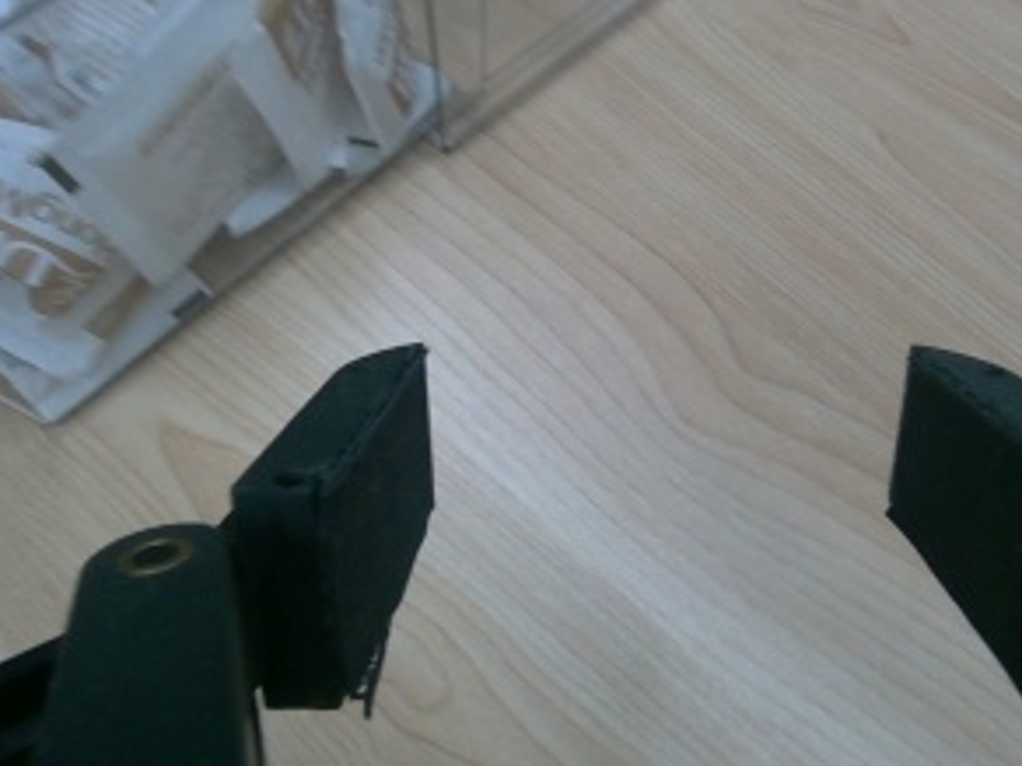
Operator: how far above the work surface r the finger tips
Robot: 9.4 cm
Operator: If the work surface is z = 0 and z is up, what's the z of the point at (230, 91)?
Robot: 5.7 cm
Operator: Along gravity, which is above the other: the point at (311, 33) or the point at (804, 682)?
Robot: The point at (311, 33)
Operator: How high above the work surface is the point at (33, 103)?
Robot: 6.0 cm
